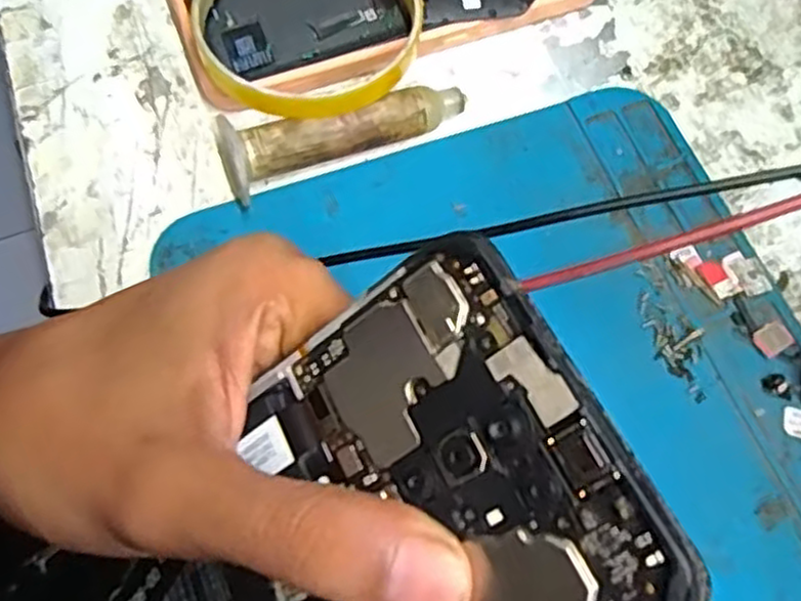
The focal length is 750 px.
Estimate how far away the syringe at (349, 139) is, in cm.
26.4
